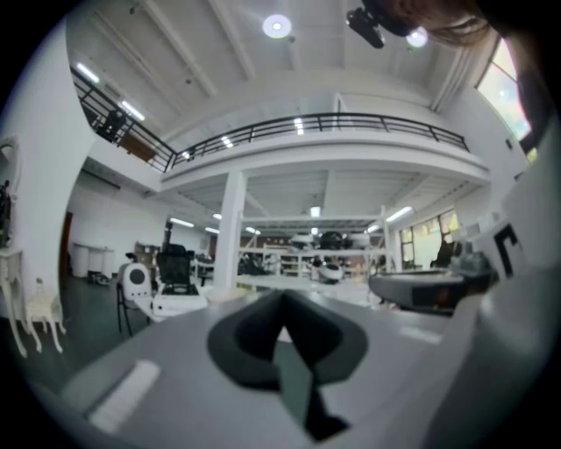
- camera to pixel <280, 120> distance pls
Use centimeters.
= 229
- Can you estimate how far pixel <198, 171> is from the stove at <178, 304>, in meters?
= 2.54
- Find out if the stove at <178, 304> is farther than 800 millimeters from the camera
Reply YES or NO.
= NO
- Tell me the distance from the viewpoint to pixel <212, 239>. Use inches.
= 255
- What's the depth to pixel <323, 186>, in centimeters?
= 274
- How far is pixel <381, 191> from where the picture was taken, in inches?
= 107
